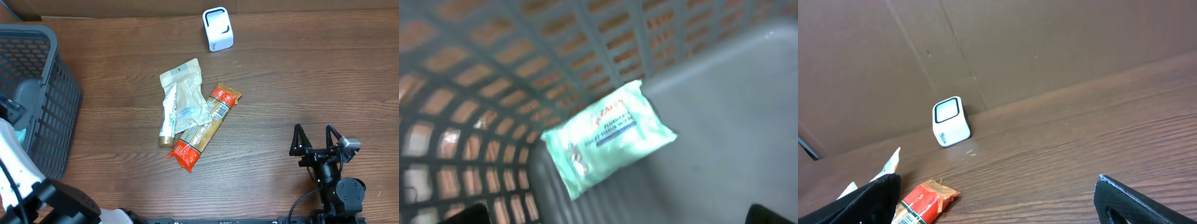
[request] aligned with the pale green packet at (607, 137) within 1 inch? Return a boolean.
[reply] False
[request] After a 4.7 inches push forward along its pointing axis, is the end effector still shy of the pale green packet at (607, 137)? Return a boolean.
[reply] True
